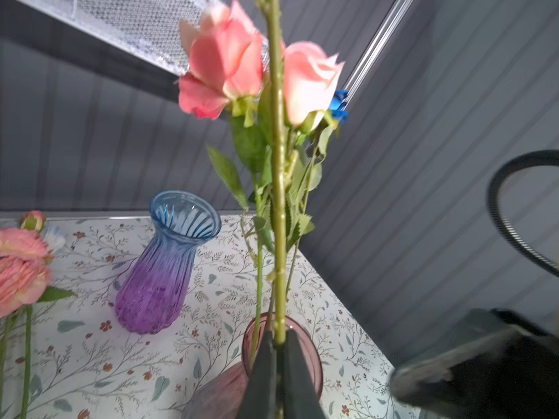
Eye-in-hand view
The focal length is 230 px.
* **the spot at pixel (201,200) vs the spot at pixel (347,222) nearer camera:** spot at pixel (201,200)
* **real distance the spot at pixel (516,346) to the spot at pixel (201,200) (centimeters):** 36.2
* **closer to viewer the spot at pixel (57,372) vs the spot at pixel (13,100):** spot at pixel (57,372)
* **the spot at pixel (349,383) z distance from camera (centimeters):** 54.0
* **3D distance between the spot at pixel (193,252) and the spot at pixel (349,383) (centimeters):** 46.6
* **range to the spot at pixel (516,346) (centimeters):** 13.3
